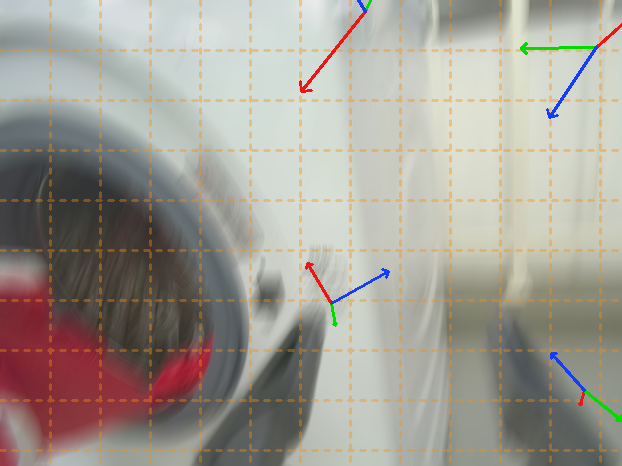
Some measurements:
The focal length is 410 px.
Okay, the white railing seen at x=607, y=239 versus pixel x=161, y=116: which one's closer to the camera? Closer: pixel x=161, y=116
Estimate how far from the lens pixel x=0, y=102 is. The camera is 38.8 cm from pixel x=0, y=102.
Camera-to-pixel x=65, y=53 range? The camera is 34.5 cm from pixel x=65, y=53.
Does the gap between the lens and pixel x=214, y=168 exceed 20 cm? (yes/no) Yes.
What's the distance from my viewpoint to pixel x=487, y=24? Pixel x=487, y=24 sits about 91.0 cm away.
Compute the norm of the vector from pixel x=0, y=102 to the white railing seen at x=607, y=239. The distance is about 113.7 cm.
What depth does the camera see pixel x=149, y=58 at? 30.8 cm, roughly.
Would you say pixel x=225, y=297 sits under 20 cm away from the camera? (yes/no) No.
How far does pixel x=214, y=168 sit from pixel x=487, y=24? Around 86.6 cm.
